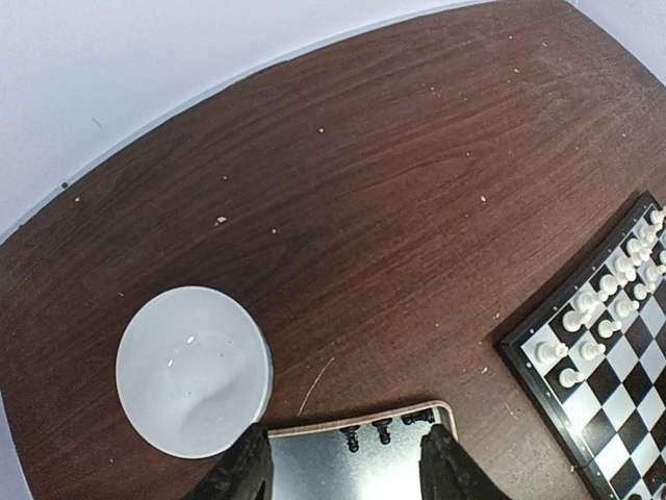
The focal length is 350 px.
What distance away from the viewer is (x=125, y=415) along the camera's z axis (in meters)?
0.26

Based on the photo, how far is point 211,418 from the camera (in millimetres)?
236

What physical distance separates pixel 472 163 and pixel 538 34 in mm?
326

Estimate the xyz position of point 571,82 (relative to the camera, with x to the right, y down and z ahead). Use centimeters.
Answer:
(32.3, -24.9, 37.9)

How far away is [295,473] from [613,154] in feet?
1.60

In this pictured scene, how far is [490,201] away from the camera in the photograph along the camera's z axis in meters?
0.32

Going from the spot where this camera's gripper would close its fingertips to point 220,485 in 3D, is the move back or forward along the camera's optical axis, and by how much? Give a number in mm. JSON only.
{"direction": "back", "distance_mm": 33}

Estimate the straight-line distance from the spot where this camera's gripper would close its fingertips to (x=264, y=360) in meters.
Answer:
0.13

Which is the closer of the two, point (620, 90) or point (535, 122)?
point (535, 122)

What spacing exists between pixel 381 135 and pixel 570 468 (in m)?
0.37

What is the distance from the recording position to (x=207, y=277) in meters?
0.30

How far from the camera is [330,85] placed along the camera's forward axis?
0.38m

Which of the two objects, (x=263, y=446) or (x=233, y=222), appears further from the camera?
(x=233, y=222)

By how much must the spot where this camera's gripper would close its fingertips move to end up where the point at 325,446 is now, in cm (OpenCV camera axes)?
(-1.5, 9.3, 15.6)

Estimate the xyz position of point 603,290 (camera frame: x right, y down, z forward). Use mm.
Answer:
(238, 27, 259)

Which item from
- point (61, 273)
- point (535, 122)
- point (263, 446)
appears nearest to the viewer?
point (263, 446)

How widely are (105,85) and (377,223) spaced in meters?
0.35

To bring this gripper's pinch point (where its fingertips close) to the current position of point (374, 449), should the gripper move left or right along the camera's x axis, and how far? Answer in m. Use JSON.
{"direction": "right", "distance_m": 0.024}

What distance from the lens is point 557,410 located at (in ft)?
0.76

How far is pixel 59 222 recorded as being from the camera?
1.104ft

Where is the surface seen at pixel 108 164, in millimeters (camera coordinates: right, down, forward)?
(-291, -119, 360)

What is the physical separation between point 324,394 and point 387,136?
0.26 m

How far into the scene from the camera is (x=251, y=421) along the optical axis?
199 millimetres

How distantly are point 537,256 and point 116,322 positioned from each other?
0.41 m

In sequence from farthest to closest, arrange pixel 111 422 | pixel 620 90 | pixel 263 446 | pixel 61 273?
pixel 620 90
pixel 61 273
pixel 111 422
pixel 263 446

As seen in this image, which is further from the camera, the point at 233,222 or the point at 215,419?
the point at 233,222

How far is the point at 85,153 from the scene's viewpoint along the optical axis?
0.36 m
